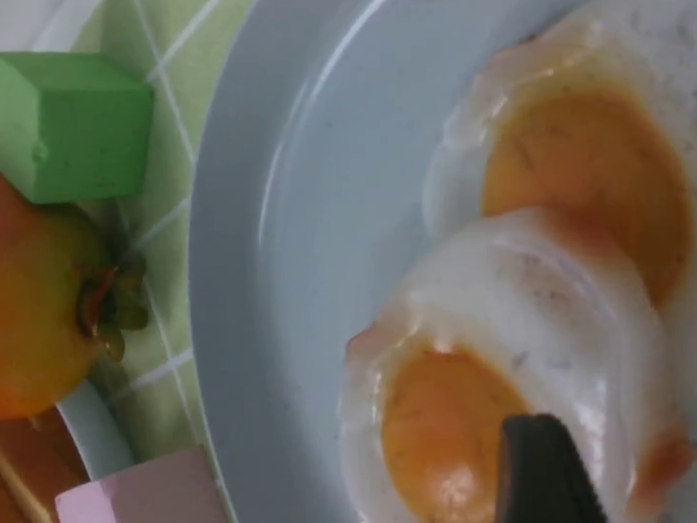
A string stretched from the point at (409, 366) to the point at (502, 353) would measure 2 centimetres.
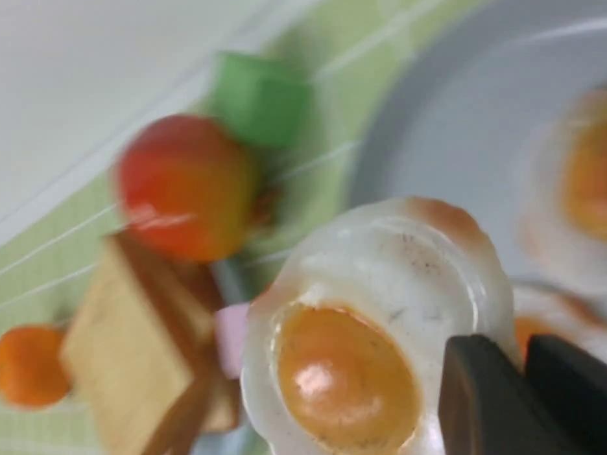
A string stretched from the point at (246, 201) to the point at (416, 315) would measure 18 centimetres.
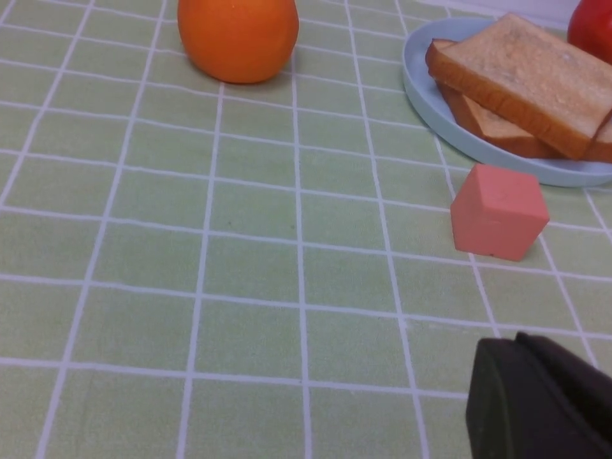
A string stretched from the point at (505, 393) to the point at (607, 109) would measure 35 centimetres.
